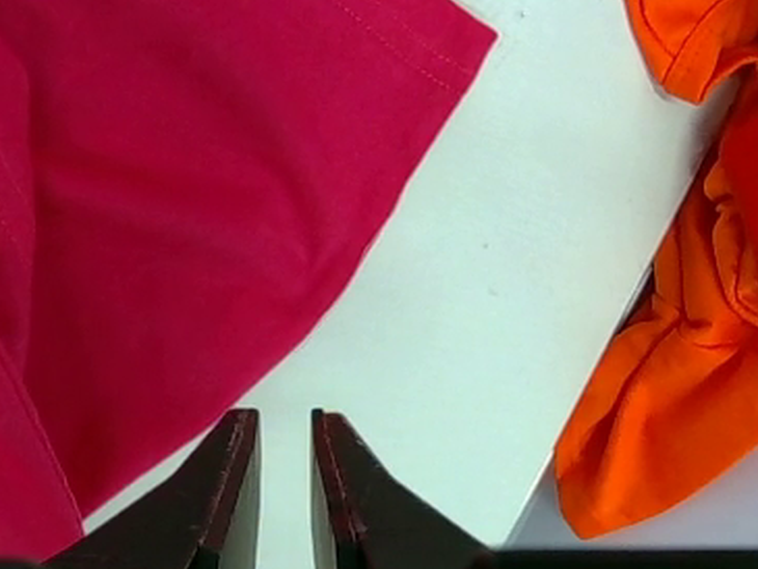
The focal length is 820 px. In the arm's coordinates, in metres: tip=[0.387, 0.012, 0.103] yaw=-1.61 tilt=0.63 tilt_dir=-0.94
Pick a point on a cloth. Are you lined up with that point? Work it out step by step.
Cloth: pixel (28, 121)
Where the gripper would land if it went straight down: (109, 250)
Gap right in the picture ≈ -0.017 m
Gap up in the picture ≈ 0.038 m
Picture right, in the arm's axes = (cos(yaw), sin(yaw)) = (cos(-1.61), sin(-1.61)) = (-0.039, -0.999)
Picture up, in the arm's axes = (-sin(yaw), cos(yaw)) = (0.999, -0.039)
Move = gap right * picture right + gap up * picture up = -0.017 * (-0.039, -0.999) + 0.038 * (0.999, -0.039) = (0.039, 0.016) m
Goal = tip + move = (0.387, 0.012) + (0.039, 0.016) = (0.426, 0.028) m
Length of the move = sqrt(0.039^2 + 0.016^2) = 0.042 m
Lined up (within 0.02 m)? 0.042 >= 0.02, so no
